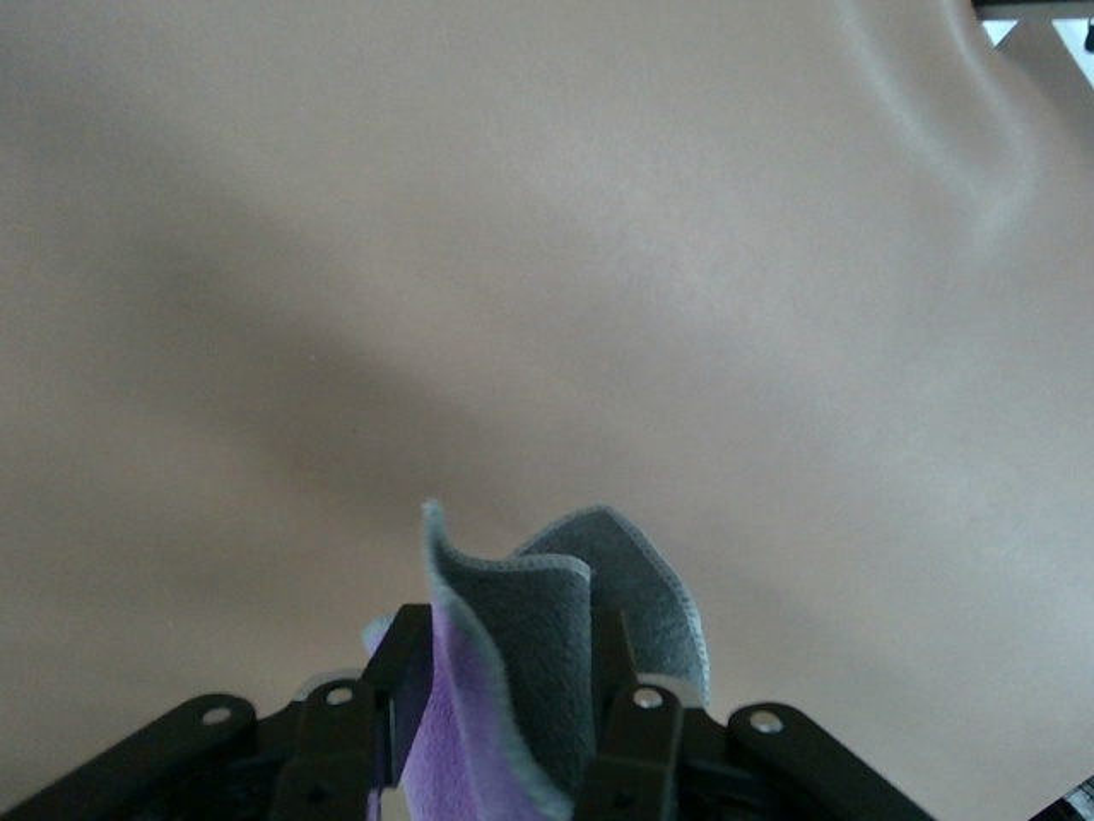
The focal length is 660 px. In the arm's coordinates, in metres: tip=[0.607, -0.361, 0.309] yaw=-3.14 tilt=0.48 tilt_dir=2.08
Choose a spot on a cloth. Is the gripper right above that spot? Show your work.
Cloth: at (513, 685)
Where the gripper would land: (510, 668)
Error right in the image ≈ -0.001 m
Error up in the image ≈ 0.008 m, ignoring height (the point only appears below the landing spot because of the viewpoint)
Image right, in the arm's axes = (cos(yaw), sin(yaw)) = (cos(-3.14), sin(-3.14)) = (-1.000, -0.002)
Image up, in the arm's axes = (-sin(yaw), cos(yaw)) = (0.002, -1.000)
Move = error right × image right + error up × image up = -0.001 × (-1.000, -0.002) + 0.008 × (0.002, -1.000) = (0.001, -0.008) m
Target = tip + move = (0.607, -0.361) + (0.001, -0.008) = (0.608, -0.369) m
Distance to move = √(0.001² + (-0.008)²) = 0.008 m
Lined up (within 0.02 m)? 0.008 < 0.02, so yes
